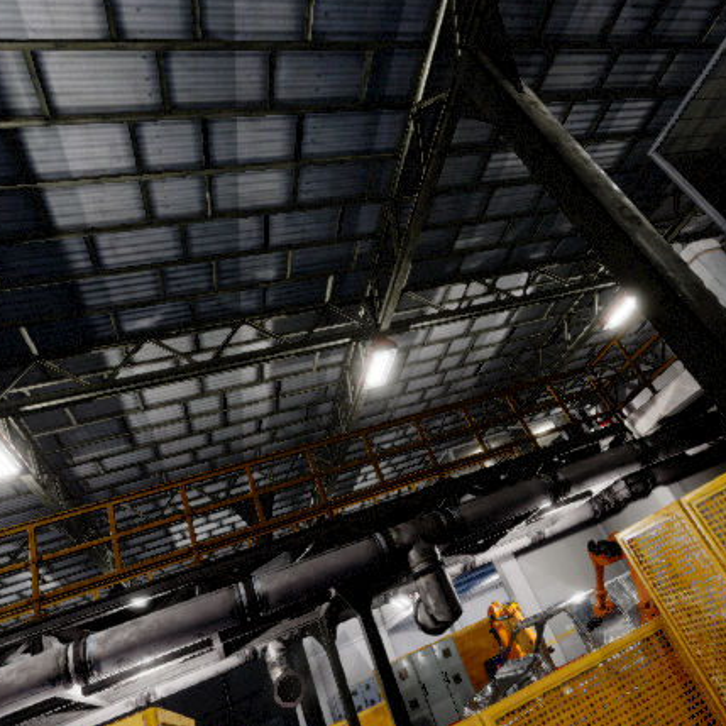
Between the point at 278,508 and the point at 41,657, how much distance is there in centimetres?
1658

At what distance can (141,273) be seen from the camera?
9.61 metres

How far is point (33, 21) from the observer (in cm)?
600

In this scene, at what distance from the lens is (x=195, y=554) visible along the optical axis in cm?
790

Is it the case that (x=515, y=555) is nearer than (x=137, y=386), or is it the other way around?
(x=137, y=386)

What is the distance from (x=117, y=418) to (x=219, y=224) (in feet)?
20.6

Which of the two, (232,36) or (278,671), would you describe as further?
(278,671)

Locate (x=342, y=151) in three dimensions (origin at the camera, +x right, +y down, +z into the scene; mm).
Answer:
(-327, -3541, 8940)

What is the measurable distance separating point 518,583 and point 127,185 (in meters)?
13.9

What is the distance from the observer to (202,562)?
25.6 ft

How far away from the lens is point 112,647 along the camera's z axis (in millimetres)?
6625

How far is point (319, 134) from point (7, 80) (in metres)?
4.08

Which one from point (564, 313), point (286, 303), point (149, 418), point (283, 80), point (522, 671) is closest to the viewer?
point (283, 80)

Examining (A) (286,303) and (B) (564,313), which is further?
(B) (564,313)

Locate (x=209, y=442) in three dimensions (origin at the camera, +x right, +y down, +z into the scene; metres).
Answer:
(-4.38, 2.25, 15.73)

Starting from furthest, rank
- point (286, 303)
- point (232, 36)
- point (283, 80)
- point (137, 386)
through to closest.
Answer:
point (286, 303) > point (137, 386) > point (283, 80) > point (232, 36)

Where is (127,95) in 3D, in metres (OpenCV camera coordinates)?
(-3.04, -3.47, 7.01)

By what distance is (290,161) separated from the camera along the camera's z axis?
8697 mm

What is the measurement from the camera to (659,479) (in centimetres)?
1350

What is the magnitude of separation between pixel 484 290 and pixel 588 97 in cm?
555

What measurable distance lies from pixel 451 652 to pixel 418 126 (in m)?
14.2

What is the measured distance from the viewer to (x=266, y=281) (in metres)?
10.9

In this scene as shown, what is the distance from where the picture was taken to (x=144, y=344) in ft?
36.8
